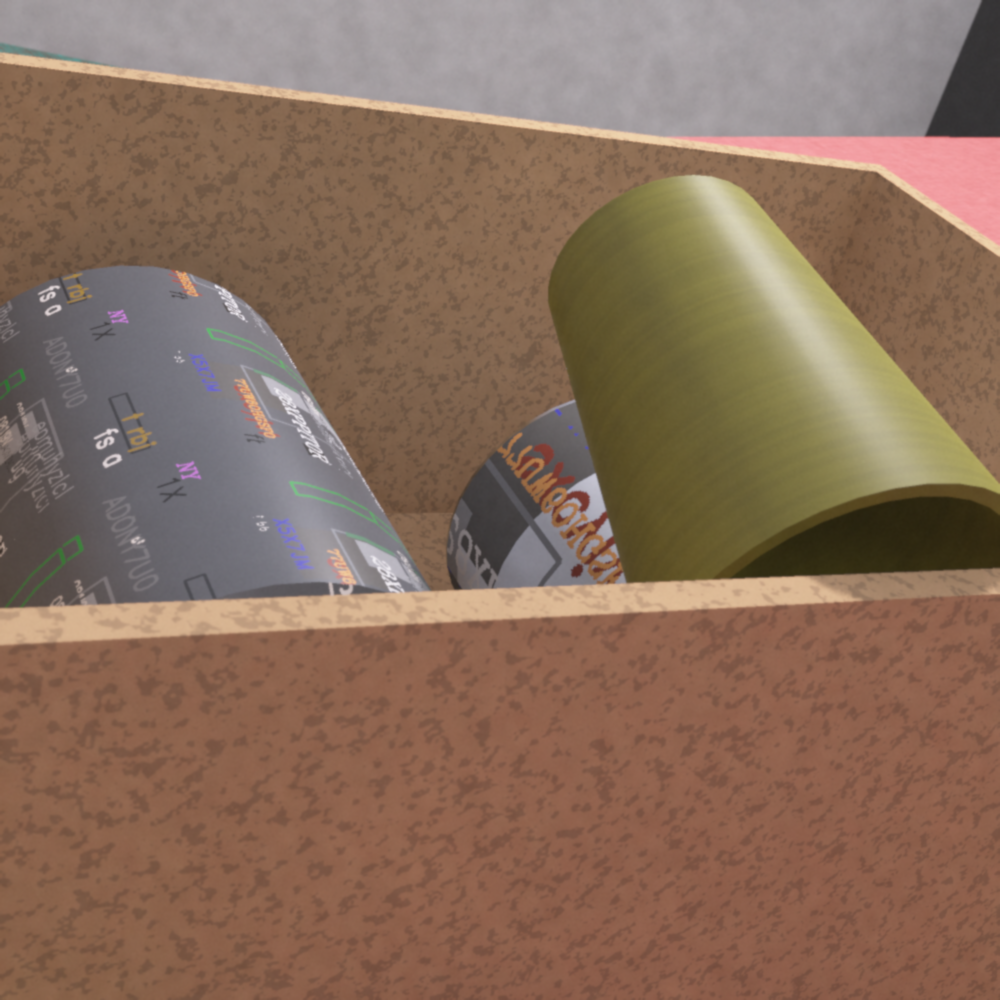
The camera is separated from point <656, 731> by 0.221 m.
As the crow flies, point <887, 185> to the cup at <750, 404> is 0.210 m.
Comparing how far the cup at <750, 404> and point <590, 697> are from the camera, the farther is the cup at <750, 404>.
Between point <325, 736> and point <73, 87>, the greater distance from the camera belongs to point <73, 87>.
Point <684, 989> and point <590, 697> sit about 0.083 m from each other.
